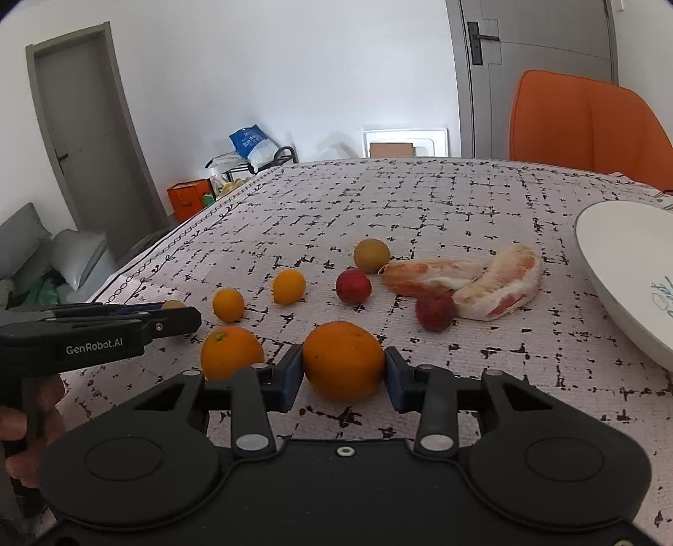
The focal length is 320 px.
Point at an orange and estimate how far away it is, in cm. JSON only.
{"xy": [344, 360], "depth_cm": 13.1}
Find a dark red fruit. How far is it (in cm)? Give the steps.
Position in the image: (353, 287)
Endpoints: (340, 274), (365, 299)
Apparent size = √((365 − 340)² + (299 − 274)²) = 35 px
Physical size ≈ 2.4 cm
Distance = focal length × physical size / apparent size = 320 × 2.4 / 35 = 21.9 cm
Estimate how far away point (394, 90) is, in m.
1.42
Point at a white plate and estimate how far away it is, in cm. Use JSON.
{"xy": [615, 262], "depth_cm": 17.9}
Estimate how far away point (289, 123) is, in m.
1.75
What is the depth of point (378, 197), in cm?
34.6
